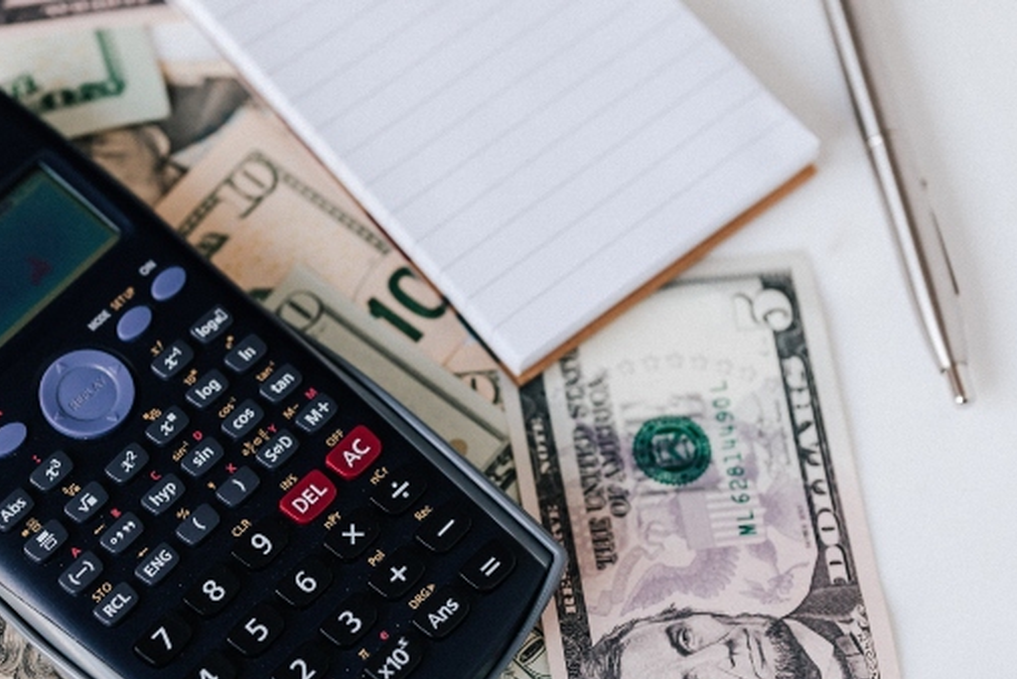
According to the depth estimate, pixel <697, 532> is 0.459 meters from the camera.
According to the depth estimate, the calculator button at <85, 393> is 0.440 meters from the camera.
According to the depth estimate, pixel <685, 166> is 0.474 meters from the camera.
